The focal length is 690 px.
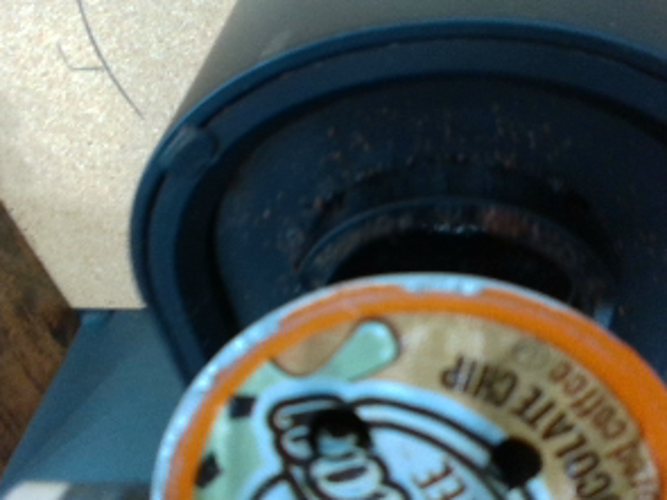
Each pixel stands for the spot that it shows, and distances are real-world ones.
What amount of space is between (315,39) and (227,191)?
0.128 feet

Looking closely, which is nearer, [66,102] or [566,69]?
[566,69]

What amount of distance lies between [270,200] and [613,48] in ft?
0.203

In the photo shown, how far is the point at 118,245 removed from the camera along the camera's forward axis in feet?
1.813

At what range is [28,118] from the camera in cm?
47.5

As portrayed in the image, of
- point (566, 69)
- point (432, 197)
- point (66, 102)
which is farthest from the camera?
point (66, 102)

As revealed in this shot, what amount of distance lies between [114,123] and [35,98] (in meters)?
0.053

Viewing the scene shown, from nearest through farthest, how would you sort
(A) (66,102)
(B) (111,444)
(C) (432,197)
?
(C) (432,197)
(A) (66,102)
(B) (111,444)

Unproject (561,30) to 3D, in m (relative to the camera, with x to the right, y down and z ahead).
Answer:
(0.029, -0.027, 0.087)

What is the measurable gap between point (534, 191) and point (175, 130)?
5.7 centimetres

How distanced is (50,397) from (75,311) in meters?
0.082

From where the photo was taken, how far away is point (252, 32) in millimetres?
109

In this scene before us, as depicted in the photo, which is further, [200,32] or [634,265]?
[200,32]

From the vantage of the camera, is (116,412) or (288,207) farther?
(116,412)

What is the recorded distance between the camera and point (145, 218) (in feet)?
0.396

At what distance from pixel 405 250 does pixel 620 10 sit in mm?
48

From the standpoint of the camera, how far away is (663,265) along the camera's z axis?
0.121 metres

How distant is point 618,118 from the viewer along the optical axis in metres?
0.100

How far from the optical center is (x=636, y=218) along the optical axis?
0.114 metres

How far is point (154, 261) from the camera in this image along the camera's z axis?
128 millimetres

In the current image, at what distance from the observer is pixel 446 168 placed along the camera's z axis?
0.367ft

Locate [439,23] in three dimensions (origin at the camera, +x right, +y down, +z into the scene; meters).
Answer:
(0.014, -0.029, 0.089)

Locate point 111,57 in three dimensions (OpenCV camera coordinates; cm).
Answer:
(-13.6, -11.8, 42.9)
